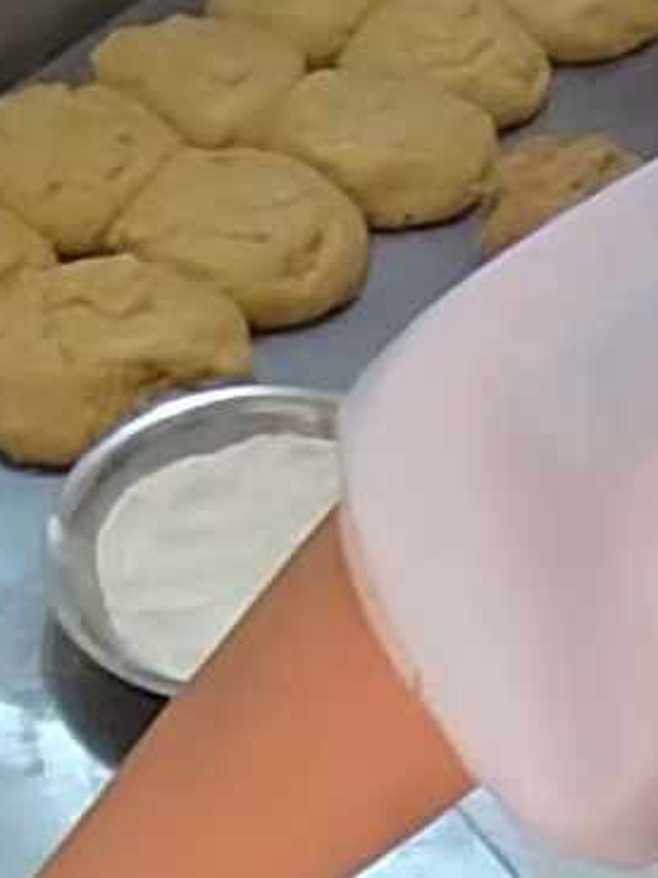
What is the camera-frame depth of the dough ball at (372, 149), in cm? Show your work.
Opposite edges: (276, 149), (498, 149)
Physical size across the line of sight ~ 14.6 cm
Apparent size = 498 - 276 = 222 px
Focal length ~ 1510 px
Depth = focal length * physical size / apparent size = 1510 * 14.6 / 222 = 99.3 cm
